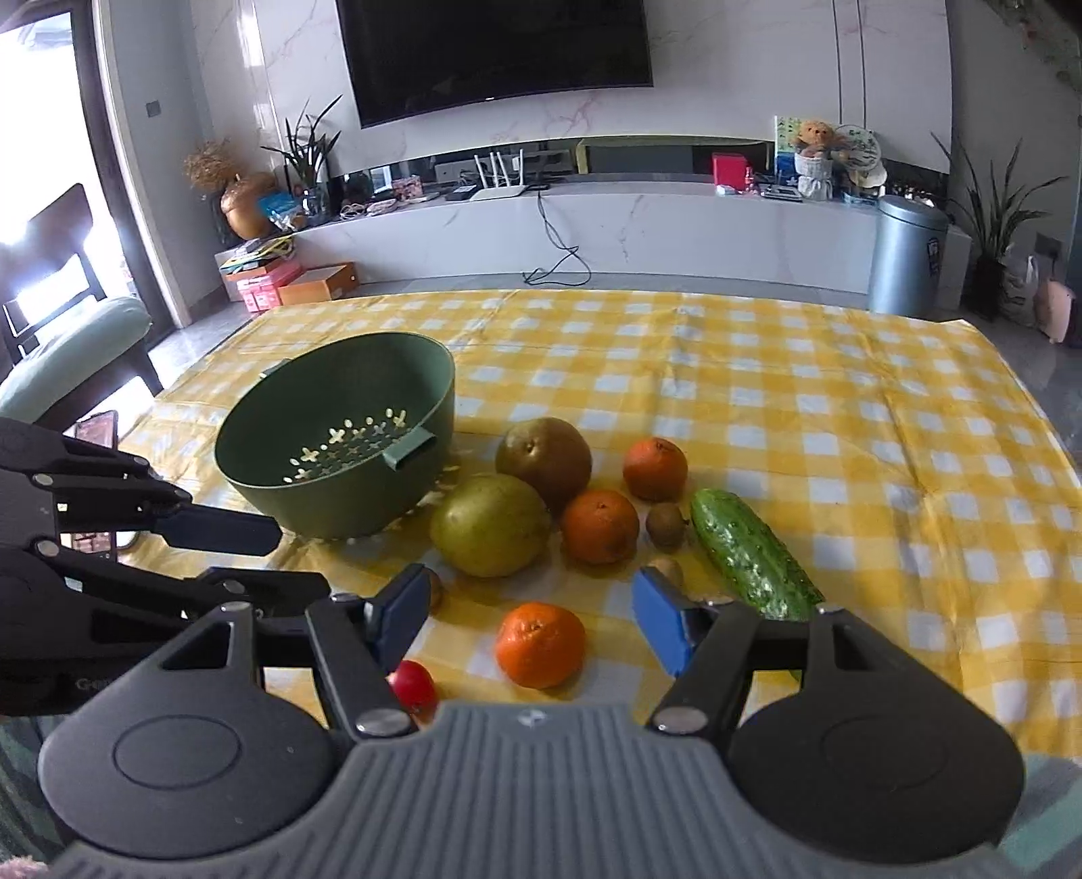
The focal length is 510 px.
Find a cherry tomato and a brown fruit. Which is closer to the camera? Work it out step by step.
Cherry tomato: at (411, 681), depth ~ 23.9 cm
Brown fruit: at (546, 453), depth ~ 30.6 cm
Compare the depths: 23.9 < 30.6
Closer to the camera: cherry tomato
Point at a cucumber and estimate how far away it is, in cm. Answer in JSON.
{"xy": [742, 544], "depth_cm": 26.2}
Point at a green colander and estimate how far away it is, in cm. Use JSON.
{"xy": [339, 437], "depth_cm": 44.8}
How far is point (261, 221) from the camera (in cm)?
201.2
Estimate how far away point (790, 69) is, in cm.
122.7
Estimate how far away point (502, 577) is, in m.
0.310
